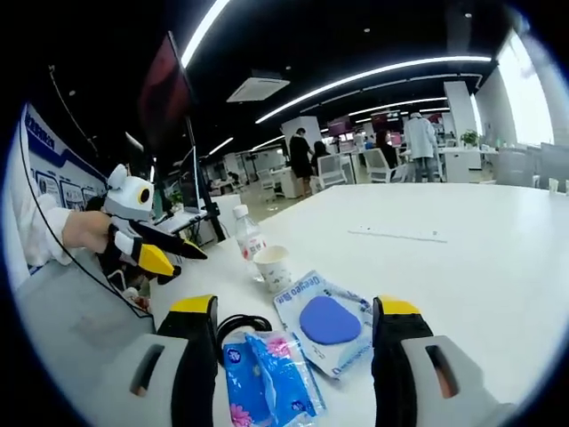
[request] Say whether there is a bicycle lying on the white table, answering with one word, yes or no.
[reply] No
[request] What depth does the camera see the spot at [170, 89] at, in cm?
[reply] 43.4
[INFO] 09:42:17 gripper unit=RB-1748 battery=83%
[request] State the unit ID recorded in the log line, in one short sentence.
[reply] The unit ID recorded is RB-1748.
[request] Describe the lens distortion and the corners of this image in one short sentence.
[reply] The view has a wide fisheye look, with curved lines and dark corners.
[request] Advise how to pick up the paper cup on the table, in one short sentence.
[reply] Grip the cup gently around its sides and keep it upright so it isn't crushed or spilled.
